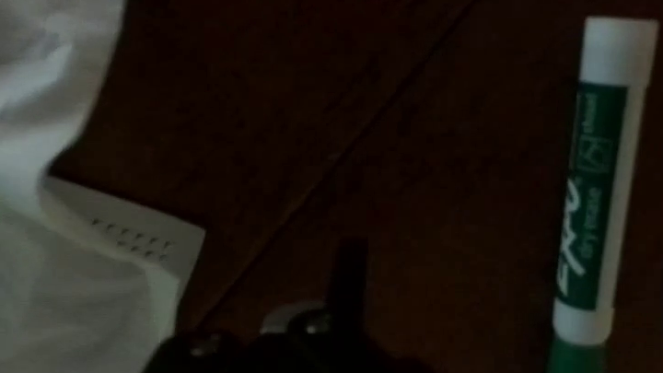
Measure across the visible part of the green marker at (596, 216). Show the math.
True size ≈ 1.8 cm
Edges: (562, 213), (626, 220)
Size in the image = √((626 − 562)² + (220 − 213)²) = 64 px
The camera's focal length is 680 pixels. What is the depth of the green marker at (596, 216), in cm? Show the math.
Distance from the camera = focal length × true size ÷ size in the image = 680 × 1.8 ÷ 64 = 19.1 cm
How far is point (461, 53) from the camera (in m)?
0.185
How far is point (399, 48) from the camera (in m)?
0.182
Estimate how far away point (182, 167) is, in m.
0.180
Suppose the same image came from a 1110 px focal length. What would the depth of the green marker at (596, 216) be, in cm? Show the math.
Distance from the camera = focal length × true size ÷ size in the image = 1110 × 1.8 ÷ 64 = 31.2 cm
